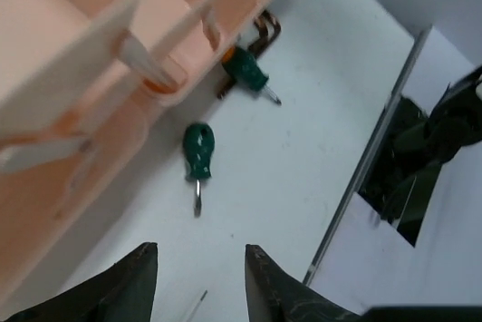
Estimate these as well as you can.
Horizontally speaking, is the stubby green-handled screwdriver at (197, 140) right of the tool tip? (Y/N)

N

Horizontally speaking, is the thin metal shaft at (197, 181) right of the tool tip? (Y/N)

N

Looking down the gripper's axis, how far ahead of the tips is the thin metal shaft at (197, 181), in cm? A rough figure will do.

It's 19 cm.

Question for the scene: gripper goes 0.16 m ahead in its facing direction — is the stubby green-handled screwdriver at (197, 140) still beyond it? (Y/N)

Y

